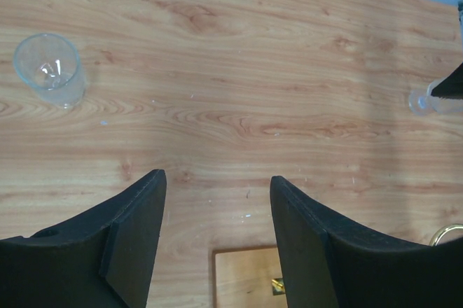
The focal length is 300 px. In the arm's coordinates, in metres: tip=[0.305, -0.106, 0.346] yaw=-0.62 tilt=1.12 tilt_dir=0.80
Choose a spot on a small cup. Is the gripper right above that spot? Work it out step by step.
Small cup: pixel (46, 62)
Where the gripper would land: (153, 199)
Error right in the image: about -0.156 m
Error up in the image: about 0.170 m
Image right, in the arm's axes = (cos(yaw), sin(yaw)) = (cos(-0.62), sin(-0.62)) = (0.814, -0.581)
Image up, in the arm's axes = (-sin(yaw), cos(yaw)) = (0.581, 0.814)
Move = error right * image right + error up * image up = -0.156 * (0.814, -0.581) + 0.170 * (0.581, 0.814) = (-0.028, 0.229) m
New position = tip + move = (0.305, -0.106) + (-0.028, 0.229) = (0.277, 0.123) m
Length of the move = sqrt((-0.028)^2 + 0.229^2) = 0.231 m
Lined up (within 0.02 m)? 0.231 >= 0.02, so no
